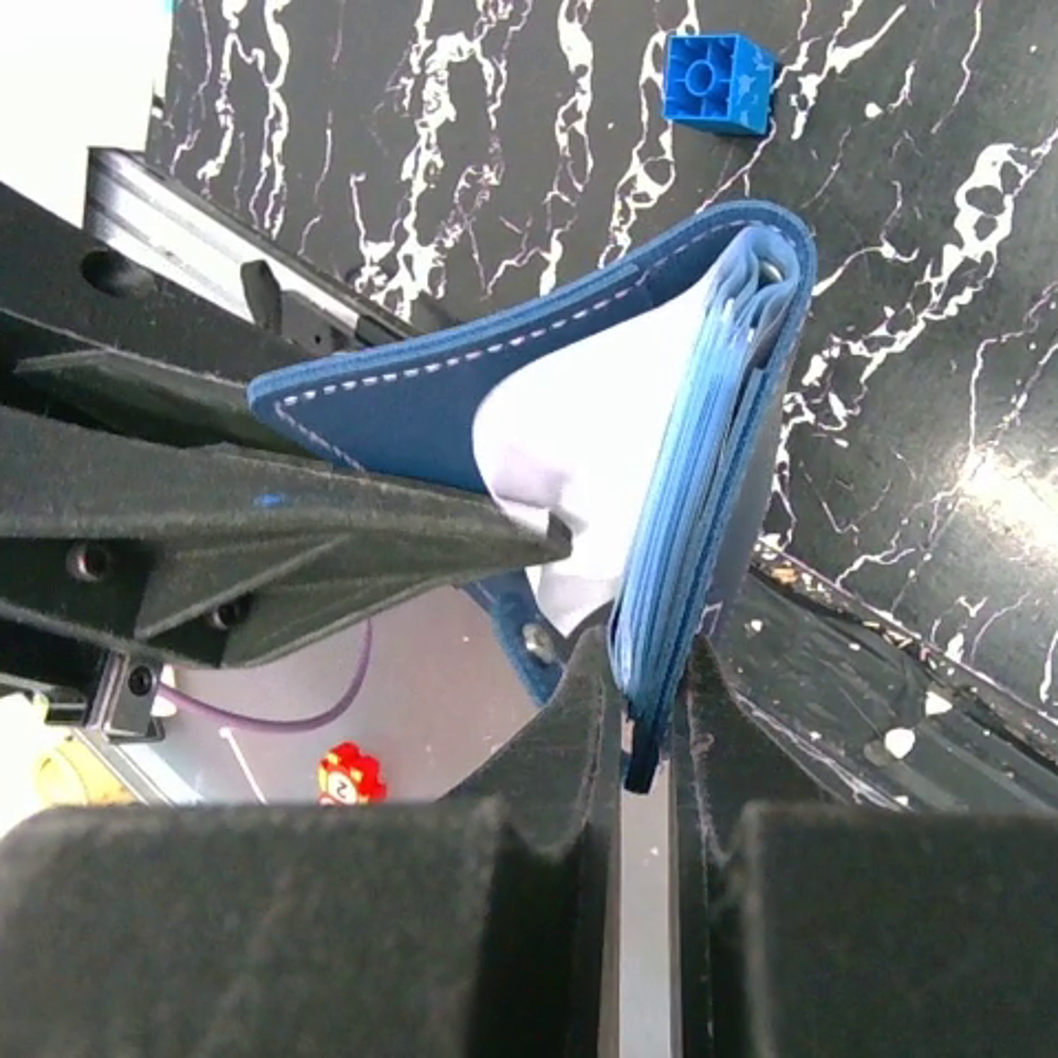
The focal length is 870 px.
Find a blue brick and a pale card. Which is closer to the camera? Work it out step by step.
Blue brick: pixel (719, 76), depth ≈ 35.3 cm
Pale card: pixel (560, 472), depth ≈ 13.5 cm
Compare the depths: 13.5 < 35.3
Answer: pale card
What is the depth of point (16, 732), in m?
2.477
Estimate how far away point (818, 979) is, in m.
0.030
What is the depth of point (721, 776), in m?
0.085
